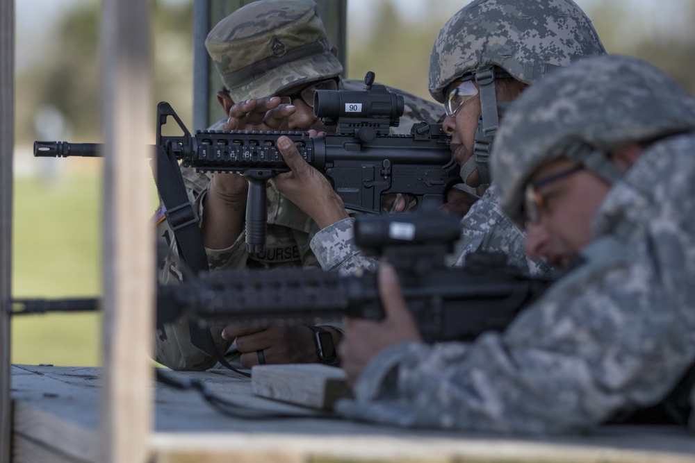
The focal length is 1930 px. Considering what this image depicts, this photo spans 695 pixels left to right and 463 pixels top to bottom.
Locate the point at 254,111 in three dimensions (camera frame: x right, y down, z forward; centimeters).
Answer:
(-39, -51, 817)

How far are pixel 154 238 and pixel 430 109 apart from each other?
233 cm

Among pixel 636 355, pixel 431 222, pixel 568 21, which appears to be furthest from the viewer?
pixel 568 21

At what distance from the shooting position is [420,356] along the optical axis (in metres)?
4.16

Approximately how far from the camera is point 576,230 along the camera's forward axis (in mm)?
4301

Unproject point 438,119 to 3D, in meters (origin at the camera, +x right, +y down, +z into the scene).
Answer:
(0.45, -0.56, 9.67)

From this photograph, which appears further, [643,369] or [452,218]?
[452,218]

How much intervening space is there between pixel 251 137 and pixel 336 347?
36.9 inches

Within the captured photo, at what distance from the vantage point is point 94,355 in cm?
2770

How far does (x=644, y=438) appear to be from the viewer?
13.5ft

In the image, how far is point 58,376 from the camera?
6367mm

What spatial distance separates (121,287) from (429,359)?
798 millimetres

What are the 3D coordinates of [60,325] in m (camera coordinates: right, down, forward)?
(-5.01, 1.64, 33.69)

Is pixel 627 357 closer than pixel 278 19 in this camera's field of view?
Yes

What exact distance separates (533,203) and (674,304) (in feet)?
2.14

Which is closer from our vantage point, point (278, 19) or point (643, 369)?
point (643, 369)

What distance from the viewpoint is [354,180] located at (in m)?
7.85

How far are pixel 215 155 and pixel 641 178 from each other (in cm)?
366

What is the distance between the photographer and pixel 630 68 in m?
4.43

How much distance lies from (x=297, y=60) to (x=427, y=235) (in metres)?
4.28

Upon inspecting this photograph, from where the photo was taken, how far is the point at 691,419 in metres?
4.43

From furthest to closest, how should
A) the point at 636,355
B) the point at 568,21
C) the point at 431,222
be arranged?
the point at 568,21 > the point at 431,222 > the point at 636,355

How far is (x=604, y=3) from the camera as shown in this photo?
64.2m
